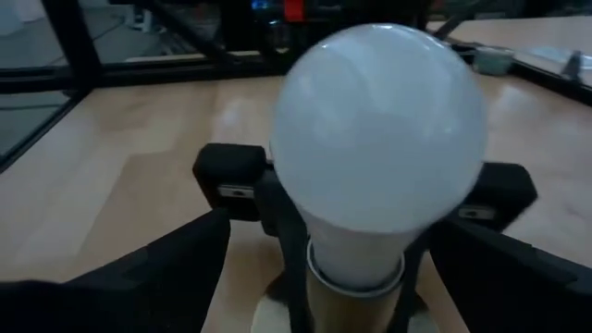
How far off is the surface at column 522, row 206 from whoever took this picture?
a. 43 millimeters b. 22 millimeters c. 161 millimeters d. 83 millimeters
c.
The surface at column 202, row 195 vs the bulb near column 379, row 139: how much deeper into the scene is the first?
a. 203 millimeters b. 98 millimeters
a.
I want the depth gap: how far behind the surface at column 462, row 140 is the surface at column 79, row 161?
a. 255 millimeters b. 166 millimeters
a.
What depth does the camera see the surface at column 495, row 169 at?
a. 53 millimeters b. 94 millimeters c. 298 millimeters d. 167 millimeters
d.
